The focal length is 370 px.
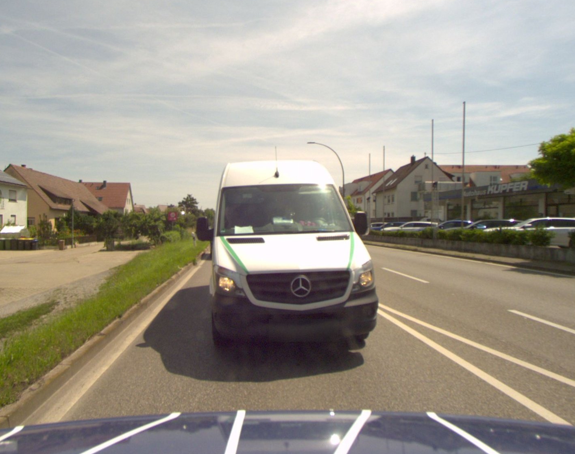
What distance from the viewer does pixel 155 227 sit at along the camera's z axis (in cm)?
3125

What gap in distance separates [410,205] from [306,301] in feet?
195

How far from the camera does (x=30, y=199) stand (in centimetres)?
4580

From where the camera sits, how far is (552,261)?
13.1 metres

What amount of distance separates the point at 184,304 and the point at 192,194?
71.3m

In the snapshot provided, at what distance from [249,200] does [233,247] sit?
948mm

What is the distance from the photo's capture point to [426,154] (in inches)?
2467

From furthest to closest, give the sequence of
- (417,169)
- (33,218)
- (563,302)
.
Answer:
(417,169) > (33,218) > (563,302)

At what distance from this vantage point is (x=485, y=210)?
41843 millimetres

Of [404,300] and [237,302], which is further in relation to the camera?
[404,300]

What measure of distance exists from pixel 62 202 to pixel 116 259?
118 ft

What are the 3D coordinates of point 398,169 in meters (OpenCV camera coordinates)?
(19.44, -10.50, 70.49)

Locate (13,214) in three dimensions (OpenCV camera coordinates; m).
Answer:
(-30.80, -1.40, 37.80)

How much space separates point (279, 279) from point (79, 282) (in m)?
12.0

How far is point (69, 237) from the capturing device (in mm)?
33807

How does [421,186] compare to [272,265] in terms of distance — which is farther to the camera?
[421,186]

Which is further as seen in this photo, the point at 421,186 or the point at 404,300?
the point at 421,186

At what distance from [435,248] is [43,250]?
104 ft

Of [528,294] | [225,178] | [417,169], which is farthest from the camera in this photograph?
[417,169]

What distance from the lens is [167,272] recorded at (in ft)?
36.6

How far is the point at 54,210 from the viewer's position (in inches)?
1863

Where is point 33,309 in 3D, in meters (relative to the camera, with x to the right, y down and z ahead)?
(-6.41, 2.07, 8.54)

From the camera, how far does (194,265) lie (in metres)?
13.5
